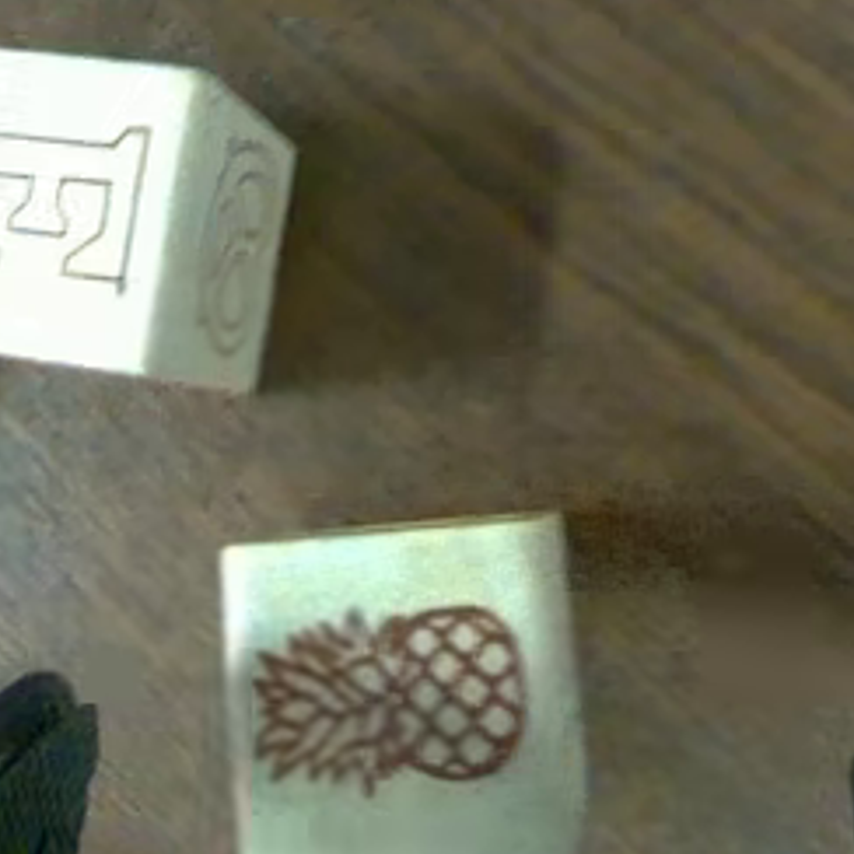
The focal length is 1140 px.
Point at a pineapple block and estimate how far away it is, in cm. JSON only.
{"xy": [400, 698], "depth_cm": 9.9}
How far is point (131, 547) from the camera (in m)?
0.14
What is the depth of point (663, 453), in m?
0.13
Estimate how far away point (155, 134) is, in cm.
11.0
